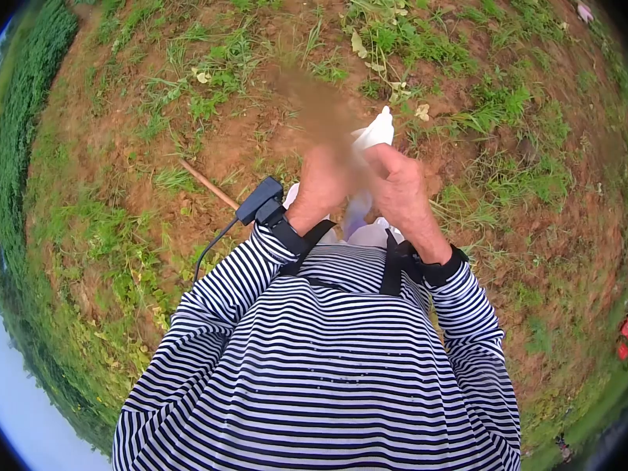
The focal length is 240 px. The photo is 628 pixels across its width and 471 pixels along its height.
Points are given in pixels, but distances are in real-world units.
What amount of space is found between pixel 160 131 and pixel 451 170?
1.585 m

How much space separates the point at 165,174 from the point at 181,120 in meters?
0.328

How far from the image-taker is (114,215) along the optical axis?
1.277 metres

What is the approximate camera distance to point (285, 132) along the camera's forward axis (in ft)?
3.586

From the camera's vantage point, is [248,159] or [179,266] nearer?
[248,159]

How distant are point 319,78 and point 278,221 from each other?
3.029 ft

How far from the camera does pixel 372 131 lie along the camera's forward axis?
0.289m

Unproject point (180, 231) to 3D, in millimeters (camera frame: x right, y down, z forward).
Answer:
(-801, -23, 1300)

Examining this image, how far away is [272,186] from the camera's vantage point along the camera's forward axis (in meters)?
0.303

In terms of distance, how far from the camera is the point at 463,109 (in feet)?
2.947

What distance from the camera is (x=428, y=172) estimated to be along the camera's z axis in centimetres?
104.8

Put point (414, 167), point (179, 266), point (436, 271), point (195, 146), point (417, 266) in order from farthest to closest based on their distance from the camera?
1. point (179, 266)
2. point (195, 146)
3. point (417, 266)
4. point (436, 271)
5. point (414, 167)

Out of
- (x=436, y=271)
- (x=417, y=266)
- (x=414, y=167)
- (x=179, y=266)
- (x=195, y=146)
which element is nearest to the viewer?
(x=414, y=167)

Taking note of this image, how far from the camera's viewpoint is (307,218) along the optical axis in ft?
0.978

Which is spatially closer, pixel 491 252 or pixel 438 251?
pixel 438 251

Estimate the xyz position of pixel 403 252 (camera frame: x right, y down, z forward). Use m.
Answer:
(0.124, 0.024, 0.318)

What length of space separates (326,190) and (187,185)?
118.2 centimetres

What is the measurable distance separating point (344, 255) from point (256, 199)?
16.5 centimetres

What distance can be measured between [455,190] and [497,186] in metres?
0.242

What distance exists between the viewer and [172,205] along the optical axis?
1.251 m

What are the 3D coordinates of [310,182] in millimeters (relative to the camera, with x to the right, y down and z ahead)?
(-4, -66, 294)

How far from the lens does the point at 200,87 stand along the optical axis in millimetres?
976
